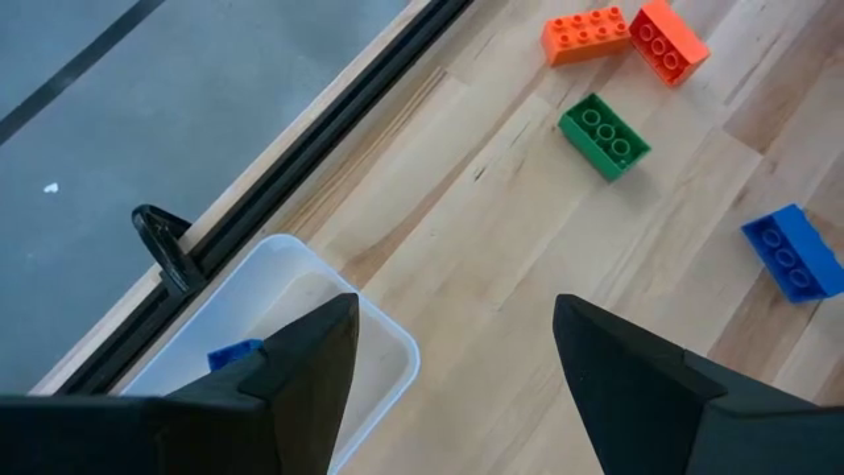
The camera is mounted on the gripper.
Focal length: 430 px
Prompt: Which side of the blue block located at column 793, row 250, left or right from the camera's view, is nearer to the red-orange block located at column 587, row 34 for a hand to reach in?
Response: left

Prompt: If the blue block located at column 793, row 250 were spun around to face directly away from the red-orange block located at column 587, row 34, which side of the picture would it be facing, left or right?
Response: right

